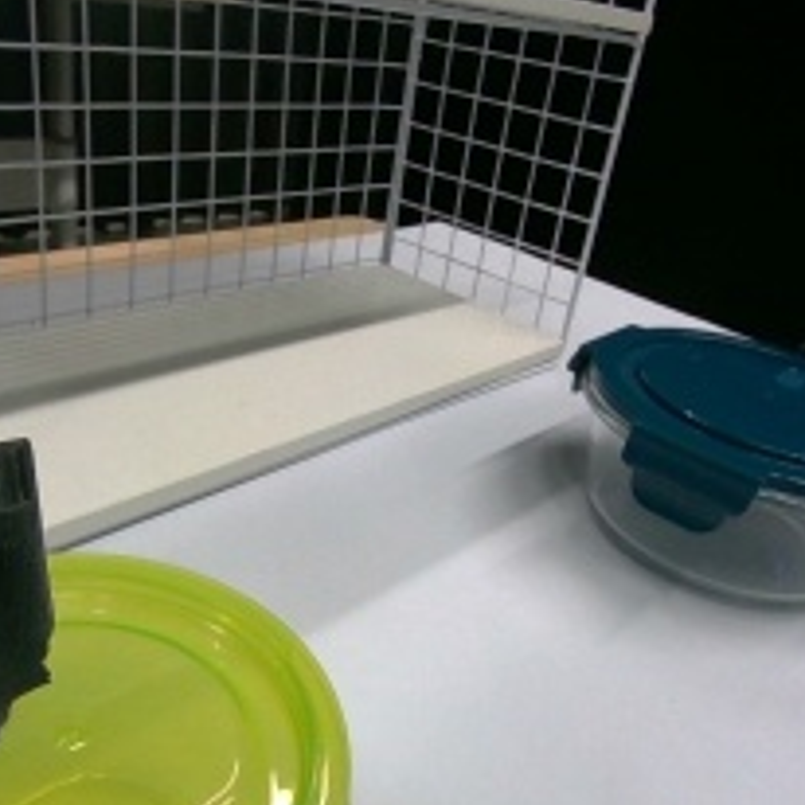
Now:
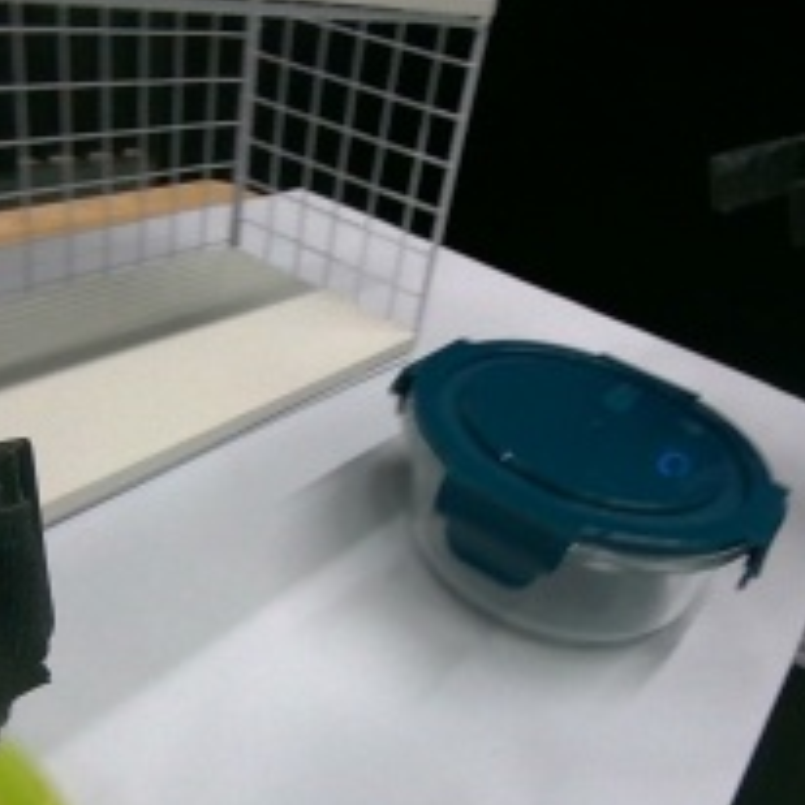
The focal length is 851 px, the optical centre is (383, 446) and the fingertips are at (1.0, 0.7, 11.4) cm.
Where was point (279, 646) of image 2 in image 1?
[465, 589]
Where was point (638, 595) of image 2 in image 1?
out of view
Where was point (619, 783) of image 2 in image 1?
out of view
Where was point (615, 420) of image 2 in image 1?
[789, 394]
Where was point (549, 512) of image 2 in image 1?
[735, 459]
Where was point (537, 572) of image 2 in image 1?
[725, 514]
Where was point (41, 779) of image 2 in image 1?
[246, 693]
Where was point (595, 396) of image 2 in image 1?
[768, 375]
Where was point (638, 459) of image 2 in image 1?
out of view
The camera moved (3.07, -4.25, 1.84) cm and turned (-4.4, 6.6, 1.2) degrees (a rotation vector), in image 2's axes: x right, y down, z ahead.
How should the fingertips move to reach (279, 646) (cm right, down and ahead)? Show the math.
Same point in image 1: (465, 589)
Lens distortion: small
With the camera's turn undone = (465, 589) rotated by (4.4, -6.6, -1.2) degrees = (369, 521)
Disparity in y = 521 - 646 = -125 px
Pixels from centre = 521 - 446 = 75 px
Depth = (focal length * move down - pixels from centre * move ahead) / disparity = (851 * (-4.25) - 75 * 1.84) / (-125) = (-3616.75 - 138) / (-125) = -3754.75 / (-125) = 30.0 cm
Right of the camera = (x - centre x) * depth / focal length = (279 - 383) * 30.0 / 851 = -3.7 cm
Down from the camera = (y - centre y) * depth / focal length = (646 - 446) * 30.0 / 851 = 7.1 cm
Offset = (right, down, depth) - fingertips = (-3.7, 7.1, 30.0) - (1.0, 0.7, 11.4) = (-4.7, 6.4, 18.6) cm
Would closing now pinch that exact spot? no
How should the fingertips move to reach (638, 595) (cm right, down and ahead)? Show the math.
Same point in image 1: out of view, so can't triangulate
Estimated depth ≈ 30.9 cm
Right of the camera = (x - centre x) * depth / focal length = (638 - 383) * 30.9 / 851 = 9.3 cm
Down from the camera = (y - centre y) * depth / focal length = (595 - 446) * 30.9 / 851 = 5.4 cm
Offset = (right, down, depth) - fingertips = (9.3, 5.4, 30.9) - (1.0, 0.7, 11.4) = (8.3, 4.7, 19.5) cm
Would closing now pinch that exact spot? no
